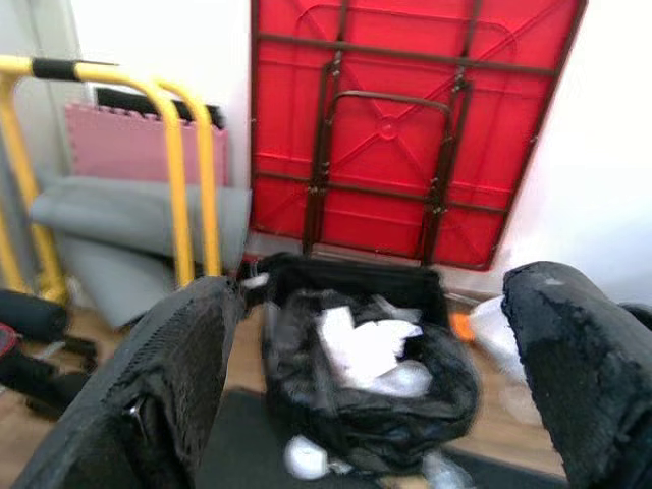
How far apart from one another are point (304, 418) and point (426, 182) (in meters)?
0.777

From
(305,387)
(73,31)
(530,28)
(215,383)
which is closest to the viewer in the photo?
(215,383)

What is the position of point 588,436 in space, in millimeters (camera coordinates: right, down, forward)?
(46, 35, 73)

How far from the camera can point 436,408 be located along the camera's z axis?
2.915 feet

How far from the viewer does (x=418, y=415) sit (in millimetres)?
877

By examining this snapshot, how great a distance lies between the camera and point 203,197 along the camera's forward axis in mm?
1157

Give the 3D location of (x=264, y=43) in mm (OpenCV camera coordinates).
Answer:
(-175, -563, 1190)

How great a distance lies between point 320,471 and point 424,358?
0.352 m

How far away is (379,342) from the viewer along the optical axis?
3.398 ft

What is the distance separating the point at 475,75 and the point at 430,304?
0.644 metres

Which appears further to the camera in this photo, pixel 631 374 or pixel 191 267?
pixel 191 267

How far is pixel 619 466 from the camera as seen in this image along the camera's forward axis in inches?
2.97

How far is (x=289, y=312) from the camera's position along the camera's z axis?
103.0 centimetres

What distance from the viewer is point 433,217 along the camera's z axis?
127.6 cm

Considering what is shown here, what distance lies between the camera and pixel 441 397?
0.932 meters

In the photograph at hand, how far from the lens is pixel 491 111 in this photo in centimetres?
118.1

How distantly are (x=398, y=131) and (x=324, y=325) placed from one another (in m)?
0.608

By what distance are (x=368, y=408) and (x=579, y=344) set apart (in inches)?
35.07

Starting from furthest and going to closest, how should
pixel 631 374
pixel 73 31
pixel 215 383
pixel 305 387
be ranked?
pixel 73 31 → pixel 305 387 → pixel 215 383 → pixel 631 374

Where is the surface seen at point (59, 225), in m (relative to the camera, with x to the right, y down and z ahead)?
(-0.732, -0.037, 1.141)

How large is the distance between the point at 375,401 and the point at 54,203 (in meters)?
0.992

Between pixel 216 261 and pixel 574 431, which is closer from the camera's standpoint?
pixel 574 431
